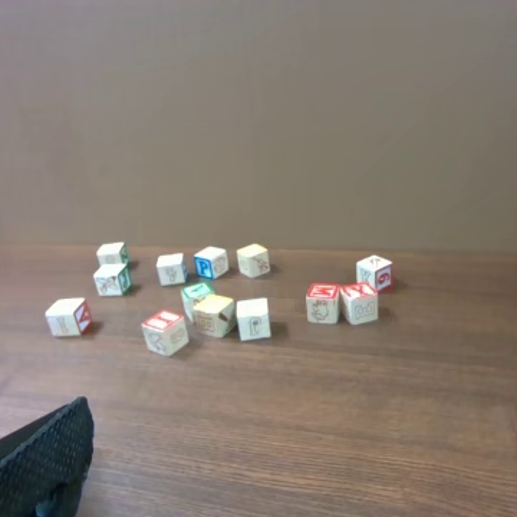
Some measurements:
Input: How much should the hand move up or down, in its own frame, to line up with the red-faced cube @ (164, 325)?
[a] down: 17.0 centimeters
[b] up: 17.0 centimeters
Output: [a]
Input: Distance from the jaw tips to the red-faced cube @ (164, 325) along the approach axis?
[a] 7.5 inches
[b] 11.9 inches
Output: [b]
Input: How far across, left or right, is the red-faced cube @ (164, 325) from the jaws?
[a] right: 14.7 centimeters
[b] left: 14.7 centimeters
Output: [b]
